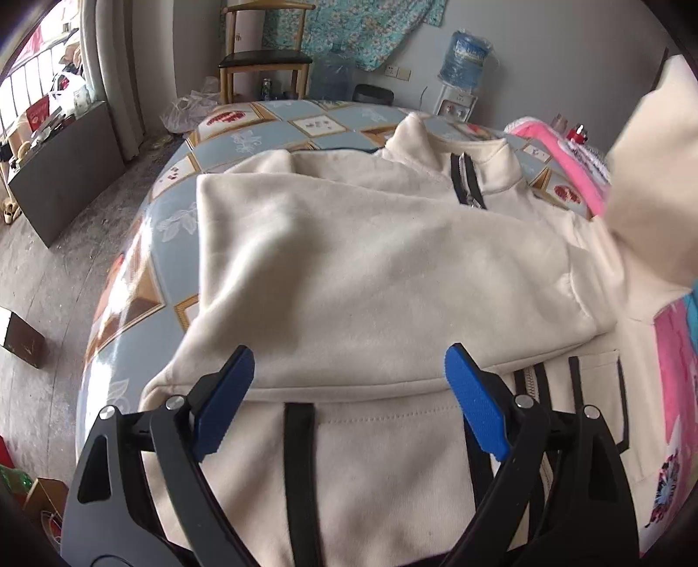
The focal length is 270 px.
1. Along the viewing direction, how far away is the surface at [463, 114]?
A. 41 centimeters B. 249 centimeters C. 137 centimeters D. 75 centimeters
C
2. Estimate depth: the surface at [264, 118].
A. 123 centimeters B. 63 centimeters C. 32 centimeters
C
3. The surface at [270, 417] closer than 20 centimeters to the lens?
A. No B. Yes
B
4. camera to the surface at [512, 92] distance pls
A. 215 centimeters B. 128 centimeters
B
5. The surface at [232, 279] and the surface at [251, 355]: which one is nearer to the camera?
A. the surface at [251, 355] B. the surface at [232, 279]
A
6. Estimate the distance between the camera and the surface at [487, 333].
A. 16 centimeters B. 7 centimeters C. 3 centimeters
A
